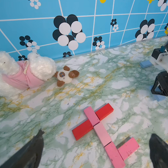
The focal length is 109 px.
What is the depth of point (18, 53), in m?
0.52
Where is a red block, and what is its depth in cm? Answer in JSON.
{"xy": [105, 110], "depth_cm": 38.3}
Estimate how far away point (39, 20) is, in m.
0.46
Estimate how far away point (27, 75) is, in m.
0.37
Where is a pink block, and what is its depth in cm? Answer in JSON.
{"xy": [128, 148], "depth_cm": 31.1}
